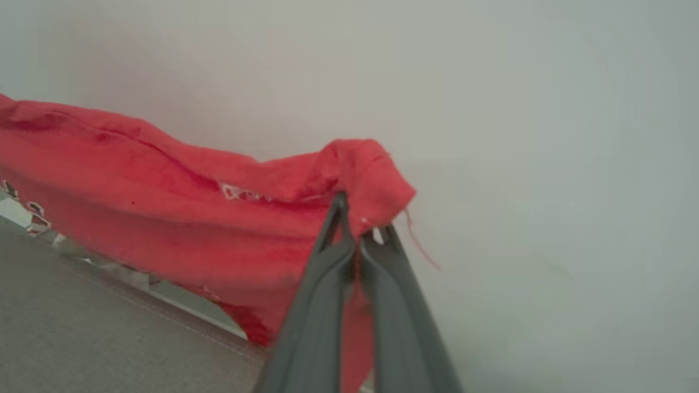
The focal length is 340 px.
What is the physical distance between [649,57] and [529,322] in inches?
10.26

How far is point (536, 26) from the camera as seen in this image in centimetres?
21.0

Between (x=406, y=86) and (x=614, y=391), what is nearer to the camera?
(x=406, y=86)

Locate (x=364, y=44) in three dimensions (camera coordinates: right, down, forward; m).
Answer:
(0.011, -0.114, 0.245)

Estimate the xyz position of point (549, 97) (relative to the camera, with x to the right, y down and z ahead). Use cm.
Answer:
(14.1, -7.0, 23.0)

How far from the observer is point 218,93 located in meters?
0.302

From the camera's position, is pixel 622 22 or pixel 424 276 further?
pixel 424 276

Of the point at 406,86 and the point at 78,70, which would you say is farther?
the point at 78,70

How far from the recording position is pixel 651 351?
32.3 cm

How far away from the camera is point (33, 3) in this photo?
0.307m

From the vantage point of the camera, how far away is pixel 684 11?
0.183m

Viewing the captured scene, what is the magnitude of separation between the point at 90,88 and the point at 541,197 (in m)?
0.448

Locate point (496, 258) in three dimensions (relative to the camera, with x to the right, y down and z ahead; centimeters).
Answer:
(13.7, 5.8, 31.4)

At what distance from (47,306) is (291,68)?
0.272 metres

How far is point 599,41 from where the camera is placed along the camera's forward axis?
0.672ft

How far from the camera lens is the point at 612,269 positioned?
0.944 ft

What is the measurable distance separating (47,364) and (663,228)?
0.466 metres

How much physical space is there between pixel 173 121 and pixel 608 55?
368 millimetres

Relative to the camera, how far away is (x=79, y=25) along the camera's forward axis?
0.306 metres

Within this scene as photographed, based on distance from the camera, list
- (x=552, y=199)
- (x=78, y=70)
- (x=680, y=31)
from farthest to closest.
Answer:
(x=78, y=70), (x=552, y=199), (x=680, y=31)

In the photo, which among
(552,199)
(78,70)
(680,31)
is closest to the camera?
(680,31)

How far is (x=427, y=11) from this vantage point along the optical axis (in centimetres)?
22.3

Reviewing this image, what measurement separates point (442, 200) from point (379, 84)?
115 millimetres
